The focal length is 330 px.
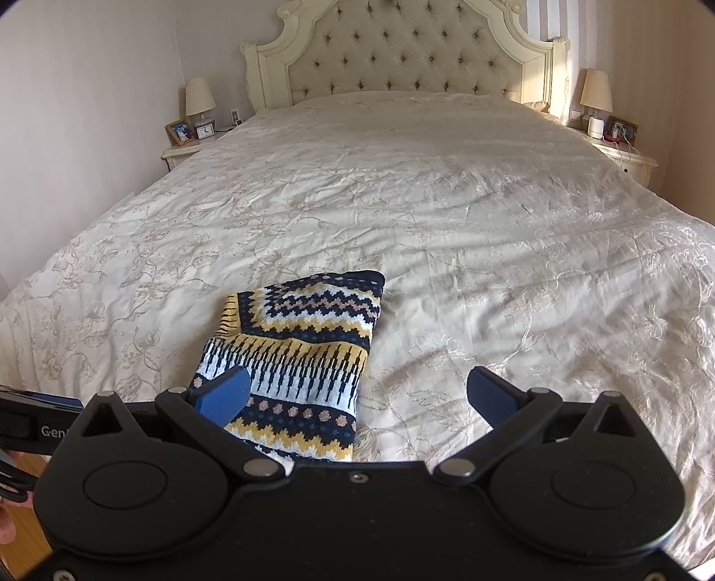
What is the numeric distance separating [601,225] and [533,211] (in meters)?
0.157

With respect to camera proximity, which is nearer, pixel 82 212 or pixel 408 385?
pixel 408 385

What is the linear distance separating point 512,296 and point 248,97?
1895 mm

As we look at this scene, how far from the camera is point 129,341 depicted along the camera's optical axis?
43.6cm

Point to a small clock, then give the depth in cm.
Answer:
[204,131], 164.6 cm

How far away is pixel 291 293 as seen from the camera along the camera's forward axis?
464 mm

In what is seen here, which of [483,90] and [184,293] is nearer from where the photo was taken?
[184,293]

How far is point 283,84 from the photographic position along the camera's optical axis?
155.3cm

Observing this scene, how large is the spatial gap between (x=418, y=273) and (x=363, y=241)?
0.132 m

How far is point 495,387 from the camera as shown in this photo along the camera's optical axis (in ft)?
0.337

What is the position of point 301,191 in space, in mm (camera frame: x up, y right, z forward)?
(240, -146, 780)

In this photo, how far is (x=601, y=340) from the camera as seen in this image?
0.340 metres

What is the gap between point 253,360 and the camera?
1.202 ft

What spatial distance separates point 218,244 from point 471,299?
49.0 cm

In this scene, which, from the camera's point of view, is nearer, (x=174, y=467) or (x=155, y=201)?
(x=174, y=467)

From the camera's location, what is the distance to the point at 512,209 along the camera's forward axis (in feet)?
2.097

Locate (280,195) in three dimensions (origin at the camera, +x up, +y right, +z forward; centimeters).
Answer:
(23.1, -19.7, 77.5)

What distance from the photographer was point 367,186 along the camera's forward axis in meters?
0.767
